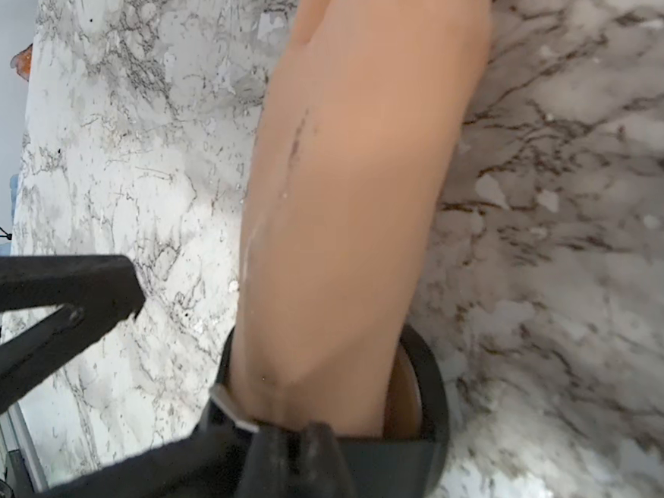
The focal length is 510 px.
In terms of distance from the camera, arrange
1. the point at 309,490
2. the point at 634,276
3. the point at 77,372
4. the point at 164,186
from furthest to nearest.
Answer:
the point at 77,372, the point at 164,186, the point at 634,276, the point at 309,490

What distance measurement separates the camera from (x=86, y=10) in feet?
1.20

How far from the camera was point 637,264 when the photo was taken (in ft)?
0.35

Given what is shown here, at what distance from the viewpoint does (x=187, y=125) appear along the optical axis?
24.2cm

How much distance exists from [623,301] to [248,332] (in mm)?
74

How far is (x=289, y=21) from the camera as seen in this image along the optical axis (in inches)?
7.21

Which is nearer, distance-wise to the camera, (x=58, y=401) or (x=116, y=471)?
(x=116, y=471)

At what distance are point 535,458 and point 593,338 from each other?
0.03 metres

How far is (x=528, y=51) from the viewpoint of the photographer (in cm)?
12.0

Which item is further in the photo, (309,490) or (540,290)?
(540,290)

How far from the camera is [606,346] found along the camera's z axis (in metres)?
0.11

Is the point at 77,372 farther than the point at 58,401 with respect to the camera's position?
No

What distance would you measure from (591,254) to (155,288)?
0.21 meters

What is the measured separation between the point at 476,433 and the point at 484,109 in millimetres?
74

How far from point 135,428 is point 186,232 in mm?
114

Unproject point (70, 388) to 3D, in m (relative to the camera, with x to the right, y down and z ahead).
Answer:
(-0.192, 0.093, 0.372)

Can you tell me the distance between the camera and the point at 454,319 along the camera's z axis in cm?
13.8

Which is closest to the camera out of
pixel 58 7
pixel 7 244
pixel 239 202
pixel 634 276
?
pixel 634 276

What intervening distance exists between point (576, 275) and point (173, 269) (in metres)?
0.19

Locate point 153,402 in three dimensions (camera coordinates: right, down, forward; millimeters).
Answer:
(-94, 73, 269)

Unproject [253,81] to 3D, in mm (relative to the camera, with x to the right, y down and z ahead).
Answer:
(-33, -65, 201)

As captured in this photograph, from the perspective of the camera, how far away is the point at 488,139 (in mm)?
129

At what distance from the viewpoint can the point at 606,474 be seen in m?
0.12
